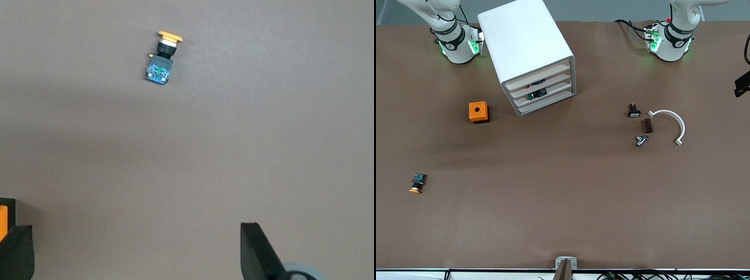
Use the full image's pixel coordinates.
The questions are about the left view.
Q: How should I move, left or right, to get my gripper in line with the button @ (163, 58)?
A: Confirmed: right.
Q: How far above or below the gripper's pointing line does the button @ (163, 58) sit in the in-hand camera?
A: The button @ (163, 58) is 81 mm up.
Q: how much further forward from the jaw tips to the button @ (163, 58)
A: Approximately 380 mm.
